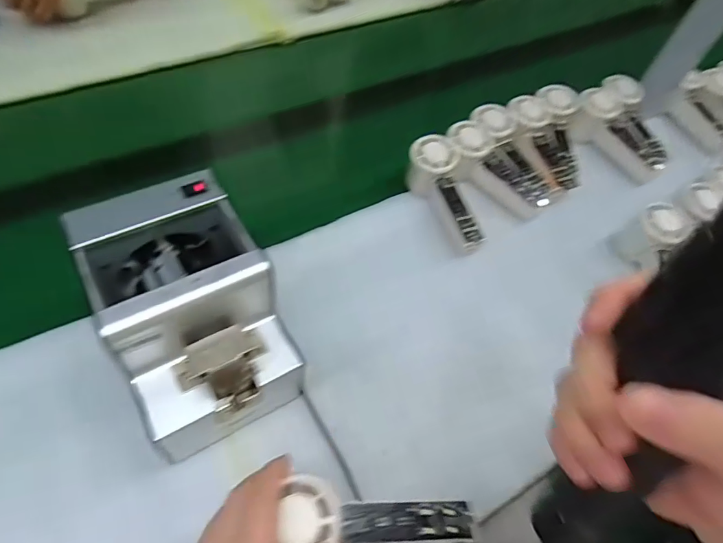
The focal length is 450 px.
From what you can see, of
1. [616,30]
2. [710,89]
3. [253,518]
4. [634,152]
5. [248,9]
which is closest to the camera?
[253,518]

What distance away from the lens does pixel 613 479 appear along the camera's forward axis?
185 mm

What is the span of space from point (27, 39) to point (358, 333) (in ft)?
2.414

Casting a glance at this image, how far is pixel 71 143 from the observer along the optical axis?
760 mm

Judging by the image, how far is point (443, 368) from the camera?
1.532ft

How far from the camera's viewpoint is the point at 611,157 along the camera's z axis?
2.251 ft

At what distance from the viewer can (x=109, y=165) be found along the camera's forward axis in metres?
0.783

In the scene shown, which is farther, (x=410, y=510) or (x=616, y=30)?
(x=616, y=30)

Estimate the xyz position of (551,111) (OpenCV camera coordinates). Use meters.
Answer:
(0.264, -0.224, 0.650)

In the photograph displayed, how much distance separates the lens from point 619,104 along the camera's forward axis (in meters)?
0.681

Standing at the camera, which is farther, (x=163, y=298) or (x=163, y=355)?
(x=163, y=355)

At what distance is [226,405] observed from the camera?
340 millimetres

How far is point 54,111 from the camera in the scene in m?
0.723

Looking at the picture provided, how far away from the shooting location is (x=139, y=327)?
0.988 feet

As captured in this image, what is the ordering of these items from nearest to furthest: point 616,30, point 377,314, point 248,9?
point 377,314
point 248,9
point 616,30

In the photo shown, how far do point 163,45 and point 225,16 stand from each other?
0.135 metres

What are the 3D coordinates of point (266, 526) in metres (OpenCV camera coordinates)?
(-0.059, 0.155, 0.271)

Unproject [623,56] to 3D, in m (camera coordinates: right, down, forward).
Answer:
(0.570, -0.471, 1.031)

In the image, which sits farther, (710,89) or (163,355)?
(710,89)

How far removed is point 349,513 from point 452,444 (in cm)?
16.7

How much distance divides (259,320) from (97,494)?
19.7cm

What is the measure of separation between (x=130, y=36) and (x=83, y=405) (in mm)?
731

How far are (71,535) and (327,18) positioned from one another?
0.890 m
